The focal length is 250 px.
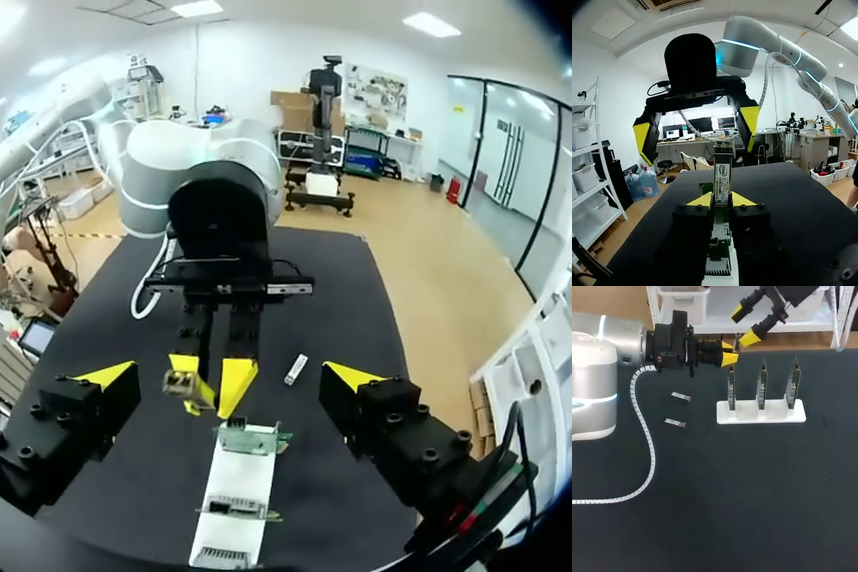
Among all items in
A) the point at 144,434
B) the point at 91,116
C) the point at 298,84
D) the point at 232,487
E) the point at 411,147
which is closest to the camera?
the point at 232,487

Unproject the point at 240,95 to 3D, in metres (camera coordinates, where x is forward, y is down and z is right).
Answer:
(2.954, -2.858, -0.545)

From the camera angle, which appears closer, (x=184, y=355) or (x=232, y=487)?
(x=184, y=355)

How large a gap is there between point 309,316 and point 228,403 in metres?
0.344

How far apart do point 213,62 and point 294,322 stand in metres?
4.074

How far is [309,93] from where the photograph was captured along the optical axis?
8.512 feet

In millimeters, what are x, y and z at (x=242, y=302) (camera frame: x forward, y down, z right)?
(184, 12, -32)

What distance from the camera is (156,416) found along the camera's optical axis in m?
0.292

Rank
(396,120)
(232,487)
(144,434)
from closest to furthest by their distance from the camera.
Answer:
1. (232,487)
2. (144,434)
3. (396,120)

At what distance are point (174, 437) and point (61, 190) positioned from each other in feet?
14.752

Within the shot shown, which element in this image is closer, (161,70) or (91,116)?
(91,116)

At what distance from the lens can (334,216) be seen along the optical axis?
2.395 meters

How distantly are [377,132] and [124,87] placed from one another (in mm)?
3847

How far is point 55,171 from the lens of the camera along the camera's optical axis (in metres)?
3.243

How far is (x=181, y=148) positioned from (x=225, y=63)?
3.918 m

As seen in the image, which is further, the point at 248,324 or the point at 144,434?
the point at 144,434

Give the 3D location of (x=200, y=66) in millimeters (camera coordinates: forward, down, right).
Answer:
(2533, -3317, -1075)

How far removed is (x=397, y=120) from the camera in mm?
3352

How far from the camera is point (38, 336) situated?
26.52 inches

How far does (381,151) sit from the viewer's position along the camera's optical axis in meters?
3.565

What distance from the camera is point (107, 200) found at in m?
2.394

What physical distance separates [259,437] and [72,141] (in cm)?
572.2

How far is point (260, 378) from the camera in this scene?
36.8 centimetres
